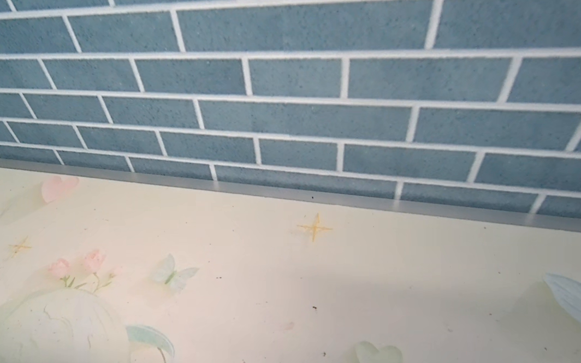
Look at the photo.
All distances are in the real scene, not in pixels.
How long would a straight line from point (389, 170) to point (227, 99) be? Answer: about 0.182 m
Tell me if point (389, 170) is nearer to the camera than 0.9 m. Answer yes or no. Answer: yes
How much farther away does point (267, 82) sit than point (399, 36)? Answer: about 0.049 m
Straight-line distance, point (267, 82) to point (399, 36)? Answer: about 0.119 m
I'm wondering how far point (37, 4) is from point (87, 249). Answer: about 0.242 m
